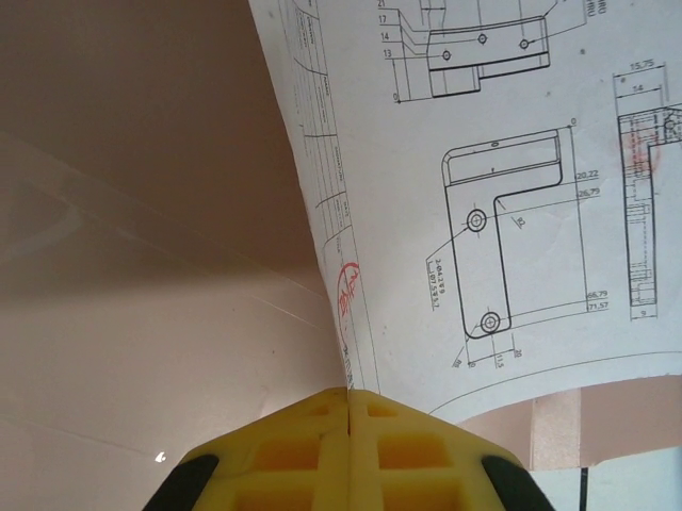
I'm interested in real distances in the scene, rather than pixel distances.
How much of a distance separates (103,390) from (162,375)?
0.73 inches

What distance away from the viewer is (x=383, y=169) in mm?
136

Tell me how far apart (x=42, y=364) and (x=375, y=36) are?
146 mm

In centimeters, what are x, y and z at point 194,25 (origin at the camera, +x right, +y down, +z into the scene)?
(-4.3, -7.0, 12.6)

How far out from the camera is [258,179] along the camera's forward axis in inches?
5.38

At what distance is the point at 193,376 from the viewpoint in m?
0.141

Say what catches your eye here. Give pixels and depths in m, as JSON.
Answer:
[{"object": "pinkish folder", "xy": [140, 214], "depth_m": 0.130}, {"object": "drawing sheet", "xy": [501, 214], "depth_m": 0.148}]

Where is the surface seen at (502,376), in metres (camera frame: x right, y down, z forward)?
(0.063, 0.045, 0.160)

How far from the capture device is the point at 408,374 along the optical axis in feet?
0.490

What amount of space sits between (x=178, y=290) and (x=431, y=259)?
0.278 feet

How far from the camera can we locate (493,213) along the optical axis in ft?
0.484

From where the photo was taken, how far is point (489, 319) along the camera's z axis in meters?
0.155

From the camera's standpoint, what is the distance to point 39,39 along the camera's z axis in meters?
0.118

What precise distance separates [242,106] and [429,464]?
0.113 m

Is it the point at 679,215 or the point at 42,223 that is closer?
the point at 42,223

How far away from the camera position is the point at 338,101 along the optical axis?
0.128 meters
